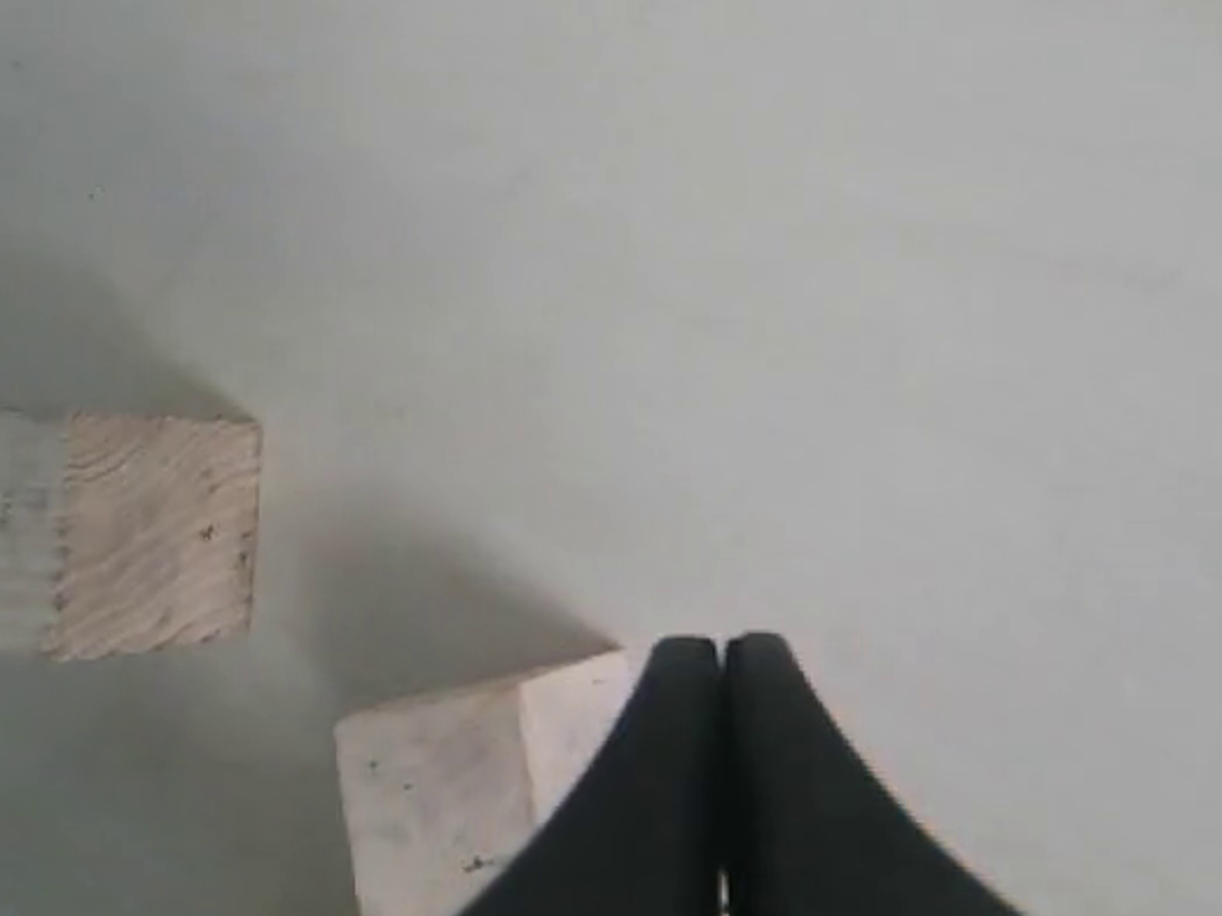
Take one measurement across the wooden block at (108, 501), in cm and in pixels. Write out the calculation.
Real size ≈ 4.9 cm
Endpoints: (103, 654), (111, 416)
Size in pixels = sqrt((111 - 103)^2 + (654 - 416)^2) = 238 px
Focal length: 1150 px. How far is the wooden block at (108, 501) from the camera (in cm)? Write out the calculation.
Depth = focal length * real size / size in pixels = 1150 * 4.9 / 238 = 23.7 cm
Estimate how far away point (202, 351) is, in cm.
28.4
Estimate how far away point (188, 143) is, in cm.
29.2
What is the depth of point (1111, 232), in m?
0.197
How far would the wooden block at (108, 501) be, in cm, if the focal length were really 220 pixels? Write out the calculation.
Depth = focal length * real size / size in pixels = 220 * 4.9 / 238 = 4.5 cm
